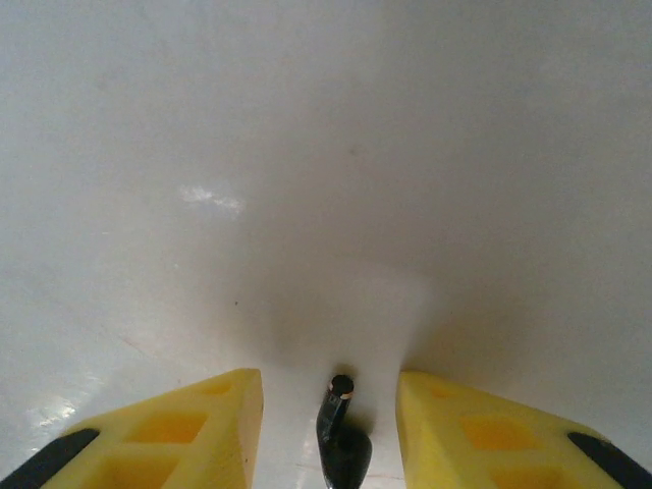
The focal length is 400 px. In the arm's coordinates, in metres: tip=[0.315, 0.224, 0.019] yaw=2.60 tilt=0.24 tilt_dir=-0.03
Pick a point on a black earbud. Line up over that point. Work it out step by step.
Black earbud: at (343, 446)
Spot straight below the gripper: (329, 387)
Offset right in the picture ≈ 0.005 m
Offset up in the picture ≈ -0.016 m
Picture right, in the arm's axes = (cos(yaw), sin(yaw)) = (cos(2.60), sin(2.60)) = (-0.857, 0.516)
Picture up, in the arm's axes = (-sin(yaw), cos(yaw)) = (-0.516, -0.857)
Move = offset right × picture right + offset up × picture up = 0.005 × (-0.857, 0.516) + (-0.016) × (-0.516, -0.857) = (0.004, 0.016) m
Target = tip + move = (0.315, 0.224) + (0.004, 0.016) = (0.319, 0.240) m
Distance to move = √(0.004² + 0.016²) = 0.016 m
Lined up before moving (within 0.02 m)? 0.016 < 0.02, so yes
